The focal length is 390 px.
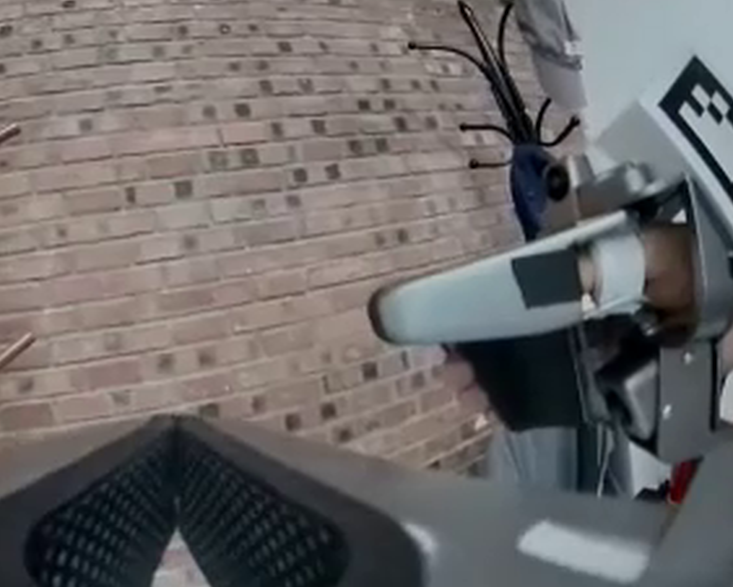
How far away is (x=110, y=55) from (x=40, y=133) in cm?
25.7

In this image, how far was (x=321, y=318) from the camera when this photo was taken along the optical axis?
884 mm

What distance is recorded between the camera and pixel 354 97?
0.99 meters

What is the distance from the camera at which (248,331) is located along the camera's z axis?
78.9 centimetres

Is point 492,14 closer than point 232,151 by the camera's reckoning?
No

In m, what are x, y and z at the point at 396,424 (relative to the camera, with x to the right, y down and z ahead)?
(0.080, 0.309, 0.987)

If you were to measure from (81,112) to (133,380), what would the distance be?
0.58 m

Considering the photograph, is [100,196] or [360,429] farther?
[360,429]

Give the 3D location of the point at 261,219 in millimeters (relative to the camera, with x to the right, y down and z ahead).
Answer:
(-217, -158, 818)

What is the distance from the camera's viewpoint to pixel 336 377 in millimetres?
900

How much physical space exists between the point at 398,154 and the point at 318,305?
46.7 centimetres

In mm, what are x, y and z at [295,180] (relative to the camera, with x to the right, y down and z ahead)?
(-151, -256, 872)

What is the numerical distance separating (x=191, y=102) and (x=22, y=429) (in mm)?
792

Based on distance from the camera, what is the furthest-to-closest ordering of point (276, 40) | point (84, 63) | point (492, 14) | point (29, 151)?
point (492, 14)
point (276, 40)
point (84, 63)
point (29, 151)

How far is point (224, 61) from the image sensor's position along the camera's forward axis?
79.8 cm

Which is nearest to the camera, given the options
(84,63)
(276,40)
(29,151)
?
(29,151)

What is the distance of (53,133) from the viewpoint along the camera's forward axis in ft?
1.86

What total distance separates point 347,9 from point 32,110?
3.089ft

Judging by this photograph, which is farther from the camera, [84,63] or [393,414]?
[393,414]

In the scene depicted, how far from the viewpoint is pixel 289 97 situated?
886 mm

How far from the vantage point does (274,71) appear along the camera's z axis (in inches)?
34.24

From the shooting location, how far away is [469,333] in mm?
152

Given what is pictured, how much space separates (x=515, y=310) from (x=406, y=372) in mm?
880
